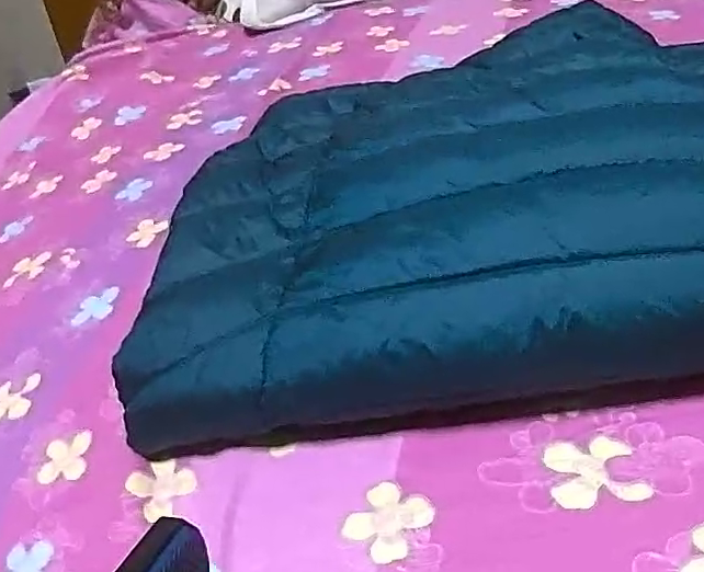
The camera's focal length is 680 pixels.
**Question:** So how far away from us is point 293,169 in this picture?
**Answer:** The camera is 43.5 centimetres from point 293,169.

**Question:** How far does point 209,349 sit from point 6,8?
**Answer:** Close to 166.8 centimetres.

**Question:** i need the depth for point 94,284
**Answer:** About 51.3 centimetres from the camera.

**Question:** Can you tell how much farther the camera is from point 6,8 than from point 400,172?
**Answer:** The gap is 116.3 centimetres.

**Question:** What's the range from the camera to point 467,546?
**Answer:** Looks like 27.8 centimetres.

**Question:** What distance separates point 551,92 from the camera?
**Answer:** 37.8 centimetres.

